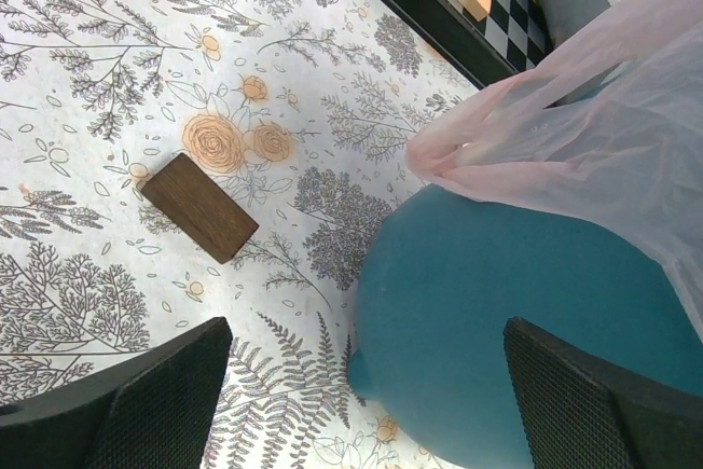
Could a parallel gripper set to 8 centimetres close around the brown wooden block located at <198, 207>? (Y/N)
Y
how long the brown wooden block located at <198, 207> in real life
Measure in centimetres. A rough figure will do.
Roughly 6 centimetres.
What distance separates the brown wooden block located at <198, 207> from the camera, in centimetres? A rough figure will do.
Roughly 26 centimetres.
